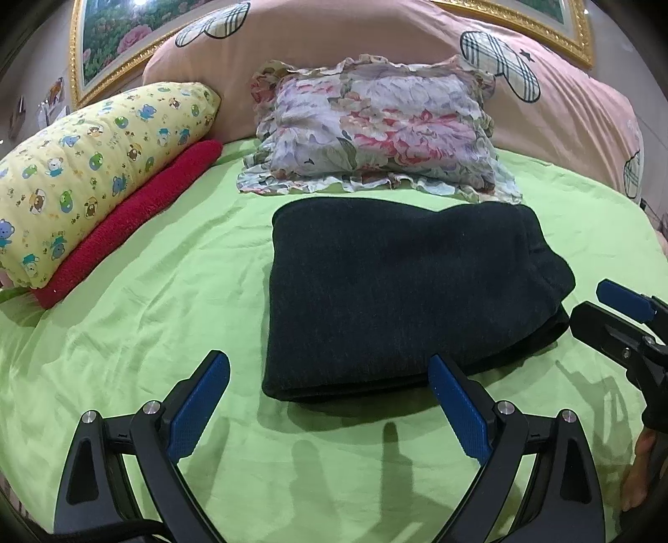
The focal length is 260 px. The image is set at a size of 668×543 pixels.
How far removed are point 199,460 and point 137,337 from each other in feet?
0.434

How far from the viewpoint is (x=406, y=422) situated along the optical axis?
144 millimetres

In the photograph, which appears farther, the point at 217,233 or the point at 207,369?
the point at 217,233

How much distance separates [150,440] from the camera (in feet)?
0.167

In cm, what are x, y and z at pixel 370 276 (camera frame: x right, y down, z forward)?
(2.6, -0.3, 16.0)

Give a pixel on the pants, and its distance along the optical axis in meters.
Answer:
[401, 297], 0.150 meters

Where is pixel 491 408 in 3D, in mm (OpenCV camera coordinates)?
(55, 43, 67)

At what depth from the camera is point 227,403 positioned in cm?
15.6

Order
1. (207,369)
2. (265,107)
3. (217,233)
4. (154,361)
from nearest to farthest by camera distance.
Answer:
(207,369) → (154,361) → (217,233) → (265,107)

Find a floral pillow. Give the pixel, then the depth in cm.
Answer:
[376,130], 34.5 cm

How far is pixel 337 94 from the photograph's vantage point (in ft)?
1.160

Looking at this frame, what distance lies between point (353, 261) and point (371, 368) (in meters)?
0.070

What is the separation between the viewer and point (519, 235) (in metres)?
0.171

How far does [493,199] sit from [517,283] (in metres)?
0.256

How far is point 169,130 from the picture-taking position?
0.347m

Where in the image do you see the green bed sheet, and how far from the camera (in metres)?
(167,318), 0.207 metres

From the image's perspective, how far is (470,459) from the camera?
117 mm

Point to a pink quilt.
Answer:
(334, 46)

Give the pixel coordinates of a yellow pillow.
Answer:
[92, 167]

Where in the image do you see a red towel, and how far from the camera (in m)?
(138,217), 0.330 m

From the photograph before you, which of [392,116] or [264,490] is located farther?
[392,116]

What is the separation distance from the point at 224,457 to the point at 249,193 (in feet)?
1.176

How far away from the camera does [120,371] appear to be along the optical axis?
16.2cm
